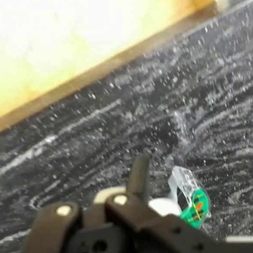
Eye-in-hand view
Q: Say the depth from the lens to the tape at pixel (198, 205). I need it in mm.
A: 321 mm from the camera.
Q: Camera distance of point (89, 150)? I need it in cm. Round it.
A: Roughly 28 cm from the viewpoint.
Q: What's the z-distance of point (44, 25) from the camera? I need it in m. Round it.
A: It's 0.38 m away.
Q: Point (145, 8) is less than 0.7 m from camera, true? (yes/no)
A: yes
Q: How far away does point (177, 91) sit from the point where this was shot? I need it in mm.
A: Estimated at 269 mm.
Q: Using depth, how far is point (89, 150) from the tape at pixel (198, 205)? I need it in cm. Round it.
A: Looks like 13 cm.
